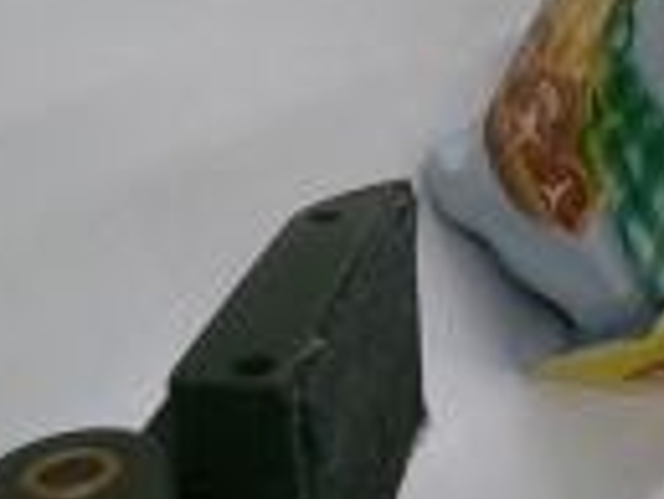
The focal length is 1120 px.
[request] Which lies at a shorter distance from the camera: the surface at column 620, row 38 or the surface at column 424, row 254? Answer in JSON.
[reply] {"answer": "surface at column 620, row 38"}
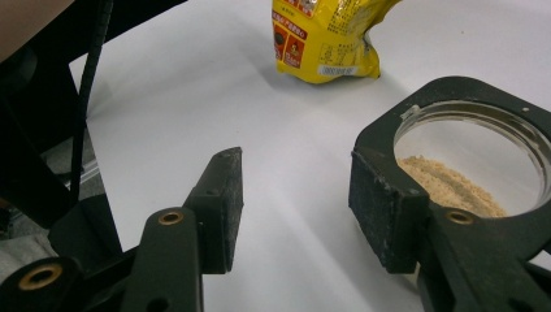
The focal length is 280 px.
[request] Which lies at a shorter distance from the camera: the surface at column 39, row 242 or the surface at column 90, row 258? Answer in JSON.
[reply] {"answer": "surface at column 90, row 258"}
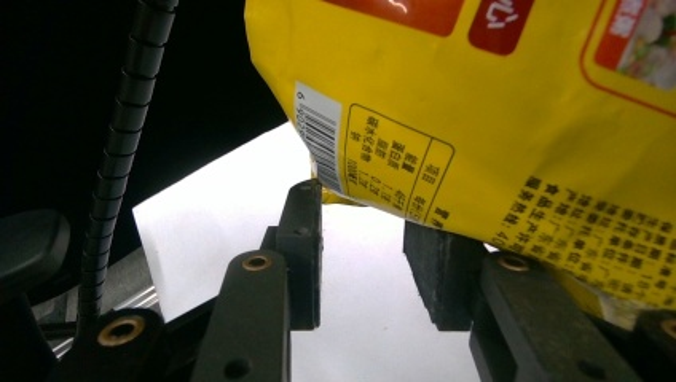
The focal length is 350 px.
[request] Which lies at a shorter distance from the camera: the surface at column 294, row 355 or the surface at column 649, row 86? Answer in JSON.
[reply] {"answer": "surface at column 649, row 86"}
